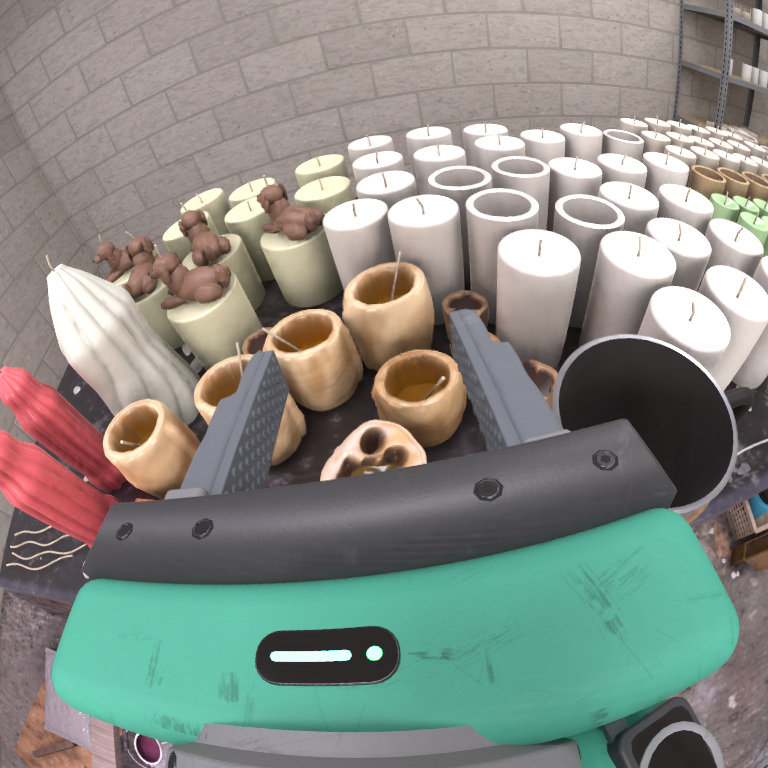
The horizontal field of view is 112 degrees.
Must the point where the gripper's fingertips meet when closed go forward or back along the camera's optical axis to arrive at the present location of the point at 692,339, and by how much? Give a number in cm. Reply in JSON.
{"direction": "forward", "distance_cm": 3.8}

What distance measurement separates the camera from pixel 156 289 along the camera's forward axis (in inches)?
15.64

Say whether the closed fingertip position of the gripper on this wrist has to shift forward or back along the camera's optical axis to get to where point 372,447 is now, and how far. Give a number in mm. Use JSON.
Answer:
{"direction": "forward", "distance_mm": 98}

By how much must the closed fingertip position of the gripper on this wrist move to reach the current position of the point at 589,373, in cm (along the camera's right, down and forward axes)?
(12.2, 0.6, 4.7)

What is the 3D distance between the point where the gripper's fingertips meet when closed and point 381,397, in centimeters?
12.6

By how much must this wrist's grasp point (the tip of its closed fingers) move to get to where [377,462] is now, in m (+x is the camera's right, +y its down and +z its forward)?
(0.004, 0.058, 0.073)

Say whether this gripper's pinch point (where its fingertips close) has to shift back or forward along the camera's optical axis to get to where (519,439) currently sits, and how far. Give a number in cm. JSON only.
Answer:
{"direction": "back", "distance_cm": 6.8}

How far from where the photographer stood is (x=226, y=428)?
11.0 cm

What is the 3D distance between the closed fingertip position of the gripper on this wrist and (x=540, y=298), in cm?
17.0

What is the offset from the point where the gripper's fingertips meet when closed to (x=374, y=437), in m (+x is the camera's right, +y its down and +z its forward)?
(0.002, 0.046, 0.093)

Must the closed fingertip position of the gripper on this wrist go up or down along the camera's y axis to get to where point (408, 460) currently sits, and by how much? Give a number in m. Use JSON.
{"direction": "down", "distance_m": 0.056}

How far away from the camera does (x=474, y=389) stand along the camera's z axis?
0.112 meters

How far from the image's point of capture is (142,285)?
38.3 cm

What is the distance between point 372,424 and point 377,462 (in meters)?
0.026

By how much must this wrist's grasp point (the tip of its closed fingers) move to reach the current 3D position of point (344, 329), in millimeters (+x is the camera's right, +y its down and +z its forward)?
(-24, -31, 159)

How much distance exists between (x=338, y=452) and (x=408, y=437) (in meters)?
0.043

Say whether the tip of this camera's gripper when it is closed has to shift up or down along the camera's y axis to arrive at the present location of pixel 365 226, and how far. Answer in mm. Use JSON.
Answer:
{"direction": "up", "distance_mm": 128}

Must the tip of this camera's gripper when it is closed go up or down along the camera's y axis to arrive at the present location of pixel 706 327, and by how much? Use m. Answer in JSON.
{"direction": "up", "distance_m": 0.025}

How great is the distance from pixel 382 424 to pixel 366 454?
22mm

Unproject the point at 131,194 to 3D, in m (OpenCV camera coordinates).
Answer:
(-1.612, -1.210, 1.943)
